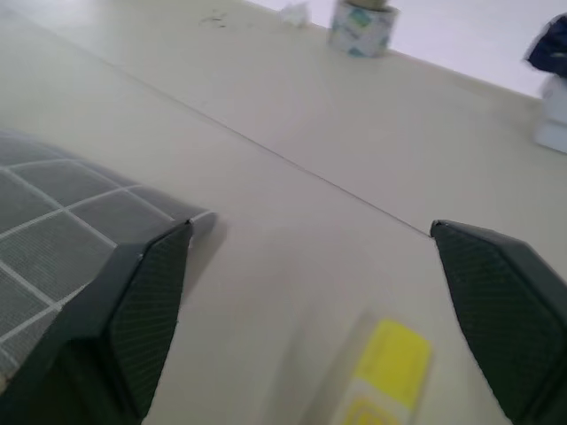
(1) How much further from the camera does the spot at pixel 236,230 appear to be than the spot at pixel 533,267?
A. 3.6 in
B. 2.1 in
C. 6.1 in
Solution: C.
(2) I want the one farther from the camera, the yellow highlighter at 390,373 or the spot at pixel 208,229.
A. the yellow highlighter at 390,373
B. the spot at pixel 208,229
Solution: B.
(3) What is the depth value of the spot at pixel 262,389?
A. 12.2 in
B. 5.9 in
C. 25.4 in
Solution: B.
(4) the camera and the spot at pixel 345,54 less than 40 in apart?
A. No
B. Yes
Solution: B.
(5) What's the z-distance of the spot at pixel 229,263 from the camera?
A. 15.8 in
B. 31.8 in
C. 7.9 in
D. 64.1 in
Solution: C.
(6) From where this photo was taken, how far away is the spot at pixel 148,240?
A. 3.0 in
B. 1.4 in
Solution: A.
